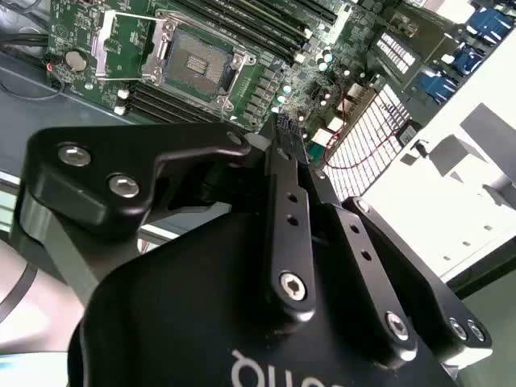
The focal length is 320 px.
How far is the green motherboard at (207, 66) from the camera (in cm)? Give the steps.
Real size ~ 31.9 cm
Opposite edges: (53, 66), (364, 66)
Size in pixels = 364 - 53 = 311 px
Distance = focal length * real size / size in pixels = 320 * 31.9 / 311 = 32.8 cm
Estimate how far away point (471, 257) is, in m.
0.51
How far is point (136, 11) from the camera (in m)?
0.29
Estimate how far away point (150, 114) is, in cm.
35.8
